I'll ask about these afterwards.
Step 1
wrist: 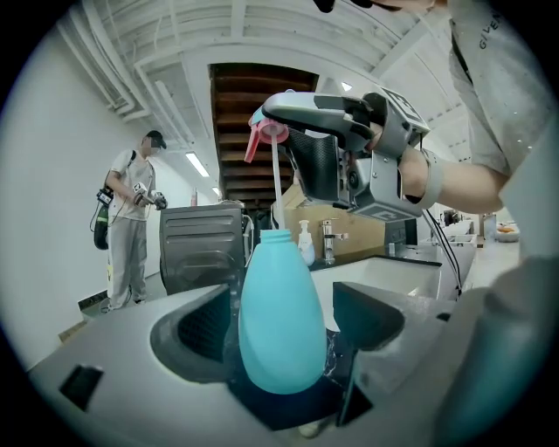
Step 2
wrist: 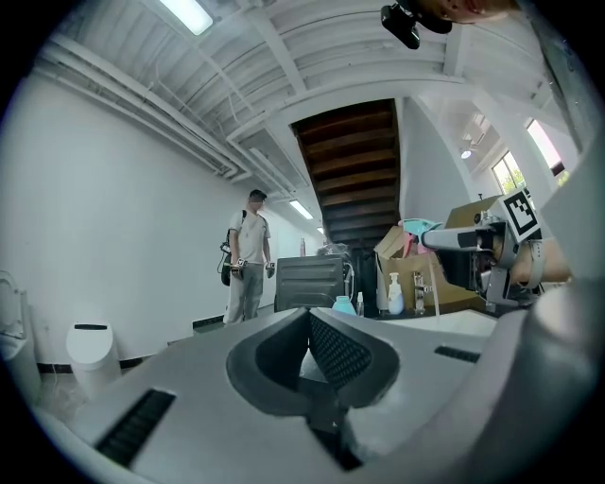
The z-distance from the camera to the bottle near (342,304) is 25 cm.
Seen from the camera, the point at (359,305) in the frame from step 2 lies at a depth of 54 cm.
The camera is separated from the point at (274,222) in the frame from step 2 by 337 cm.
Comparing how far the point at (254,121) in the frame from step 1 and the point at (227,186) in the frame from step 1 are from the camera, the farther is the point at (227,186) in the frame from step 1.
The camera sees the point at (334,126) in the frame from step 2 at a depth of 145 cm.
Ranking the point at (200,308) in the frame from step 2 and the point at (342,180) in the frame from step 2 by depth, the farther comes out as the point at (342,180) in the frame from step 2.
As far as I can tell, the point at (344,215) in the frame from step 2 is 232 cm from the camera.
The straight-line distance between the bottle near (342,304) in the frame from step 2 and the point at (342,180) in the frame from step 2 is 203 cm.
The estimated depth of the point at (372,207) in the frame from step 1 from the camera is 11 cm.
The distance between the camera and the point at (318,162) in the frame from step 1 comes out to 14 cm.
